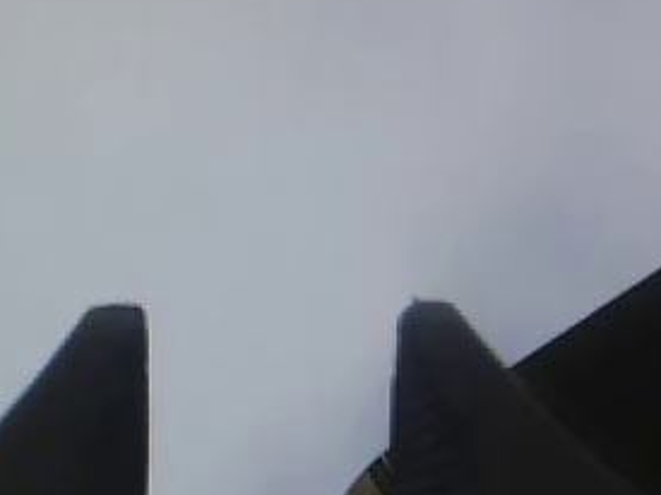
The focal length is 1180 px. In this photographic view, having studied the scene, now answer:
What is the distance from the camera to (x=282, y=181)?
348mm

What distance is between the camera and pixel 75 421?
0.095 meters

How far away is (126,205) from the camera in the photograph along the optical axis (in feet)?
1.132

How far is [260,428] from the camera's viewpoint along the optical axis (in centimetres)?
36.5

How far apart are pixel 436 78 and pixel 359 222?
0.048m

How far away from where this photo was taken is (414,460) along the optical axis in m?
0.110

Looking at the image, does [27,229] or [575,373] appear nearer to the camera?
[27,229]

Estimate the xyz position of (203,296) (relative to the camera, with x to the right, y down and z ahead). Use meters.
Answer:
(-0.038, 0.014, 0.354)

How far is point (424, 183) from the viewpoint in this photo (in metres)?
0.352

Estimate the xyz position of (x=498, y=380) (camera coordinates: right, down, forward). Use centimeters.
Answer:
(1.4, 1.1, 10.5)

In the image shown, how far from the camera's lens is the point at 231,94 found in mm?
340

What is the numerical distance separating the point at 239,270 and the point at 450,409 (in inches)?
10.12

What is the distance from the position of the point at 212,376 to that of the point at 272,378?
0.018 metres

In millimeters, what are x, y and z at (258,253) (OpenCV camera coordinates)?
(-21, 2, 352)

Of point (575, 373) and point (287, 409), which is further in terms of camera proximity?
point (575, 373)

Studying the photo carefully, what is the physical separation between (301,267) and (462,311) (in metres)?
0.050

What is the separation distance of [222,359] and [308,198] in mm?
55

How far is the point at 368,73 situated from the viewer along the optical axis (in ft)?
1.124

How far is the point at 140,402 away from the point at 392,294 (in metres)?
0.248

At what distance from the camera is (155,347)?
0.356 m
